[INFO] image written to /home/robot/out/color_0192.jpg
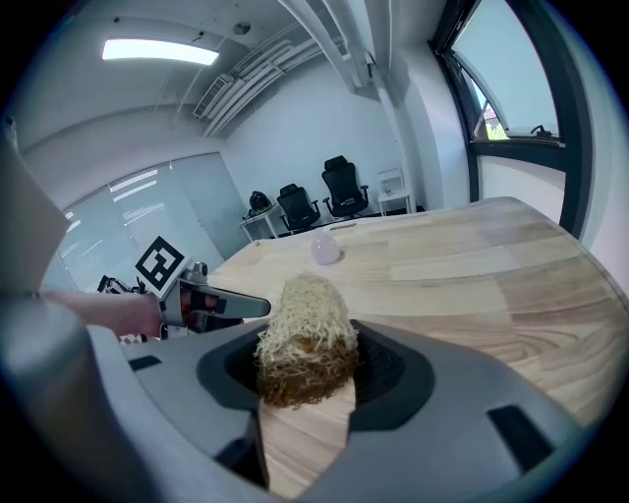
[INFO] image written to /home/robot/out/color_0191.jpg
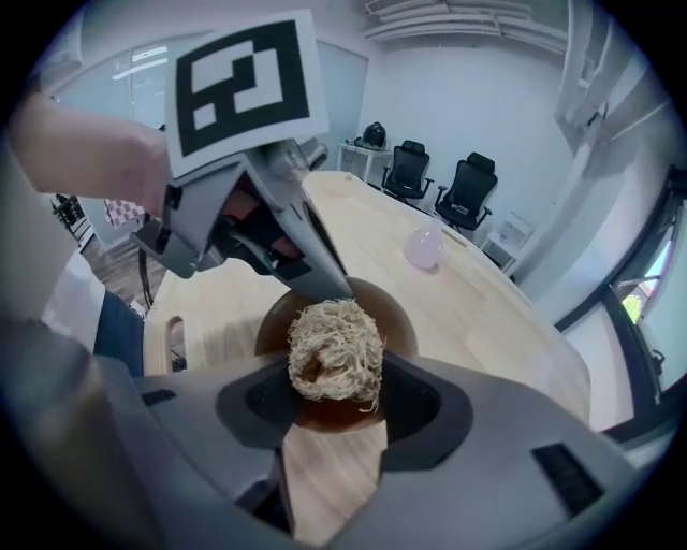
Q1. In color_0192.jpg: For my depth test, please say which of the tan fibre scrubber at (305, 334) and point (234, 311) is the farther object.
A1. point (234, 311)

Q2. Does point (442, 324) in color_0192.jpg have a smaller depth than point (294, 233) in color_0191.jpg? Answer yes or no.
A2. no

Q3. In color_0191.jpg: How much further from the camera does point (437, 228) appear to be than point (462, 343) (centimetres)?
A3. about 7.6 cm

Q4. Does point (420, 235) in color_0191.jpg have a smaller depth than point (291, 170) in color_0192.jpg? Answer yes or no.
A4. yes

